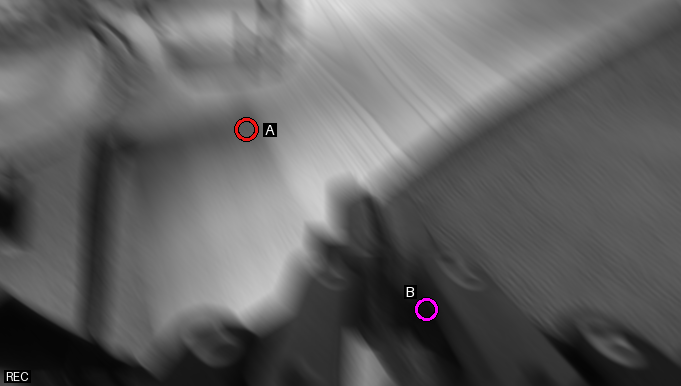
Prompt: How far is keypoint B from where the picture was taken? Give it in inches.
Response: 2.9

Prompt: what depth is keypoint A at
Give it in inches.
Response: 6.9

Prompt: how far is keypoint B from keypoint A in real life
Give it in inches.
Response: 5.3

